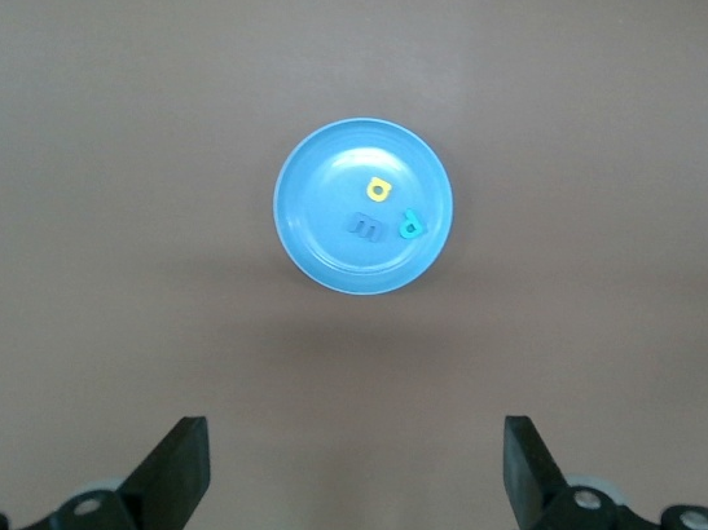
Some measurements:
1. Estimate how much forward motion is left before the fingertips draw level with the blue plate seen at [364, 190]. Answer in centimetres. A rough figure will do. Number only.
42
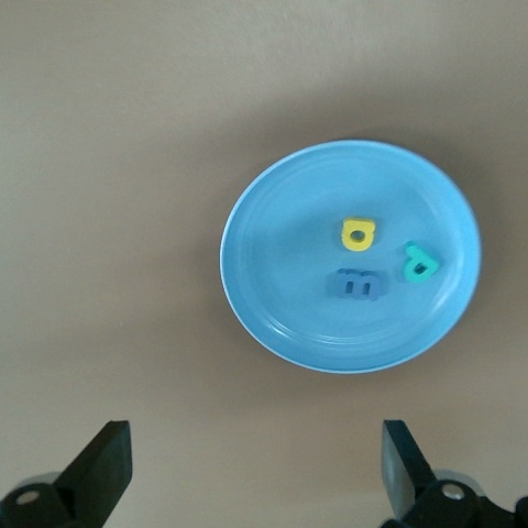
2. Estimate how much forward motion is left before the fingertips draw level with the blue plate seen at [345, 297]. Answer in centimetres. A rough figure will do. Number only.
20
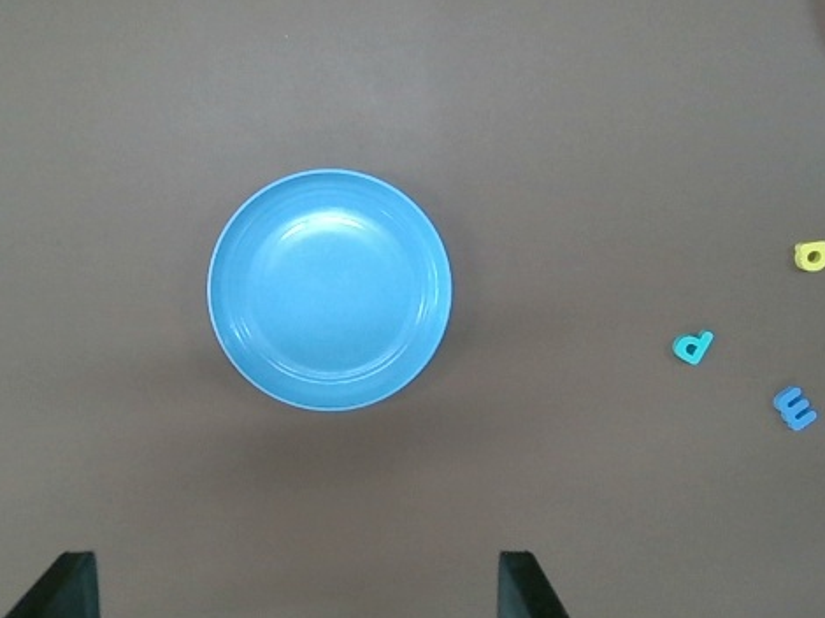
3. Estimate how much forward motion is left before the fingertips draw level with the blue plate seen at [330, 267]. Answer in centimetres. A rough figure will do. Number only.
41
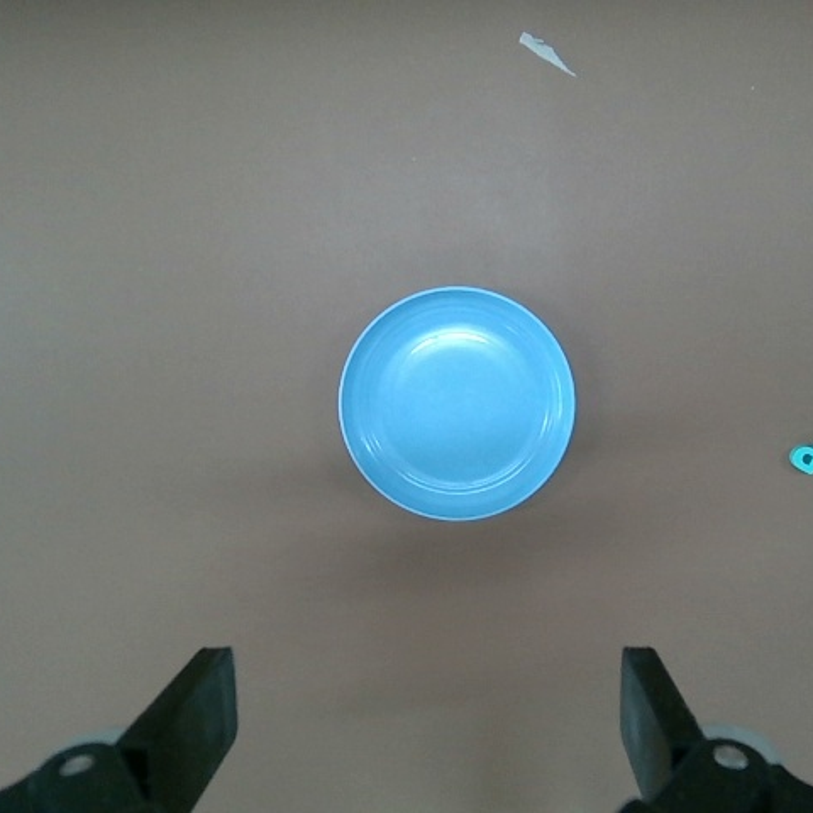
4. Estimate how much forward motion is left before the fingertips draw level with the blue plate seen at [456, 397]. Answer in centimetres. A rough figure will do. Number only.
41
